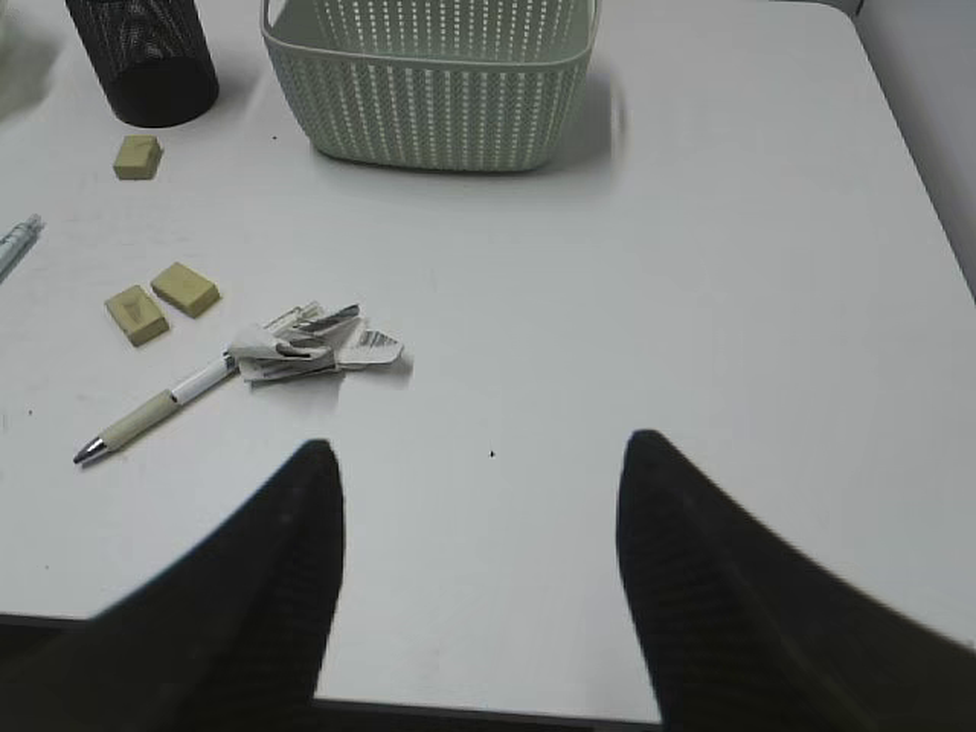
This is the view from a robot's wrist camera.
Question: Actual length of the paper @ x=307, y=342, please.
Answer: Around 8.1 cm

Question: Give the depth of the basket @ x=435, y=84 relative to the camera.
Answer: Around 44.5 cm

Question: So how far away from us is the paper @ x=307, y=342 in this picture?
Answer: Around 40.4 cm

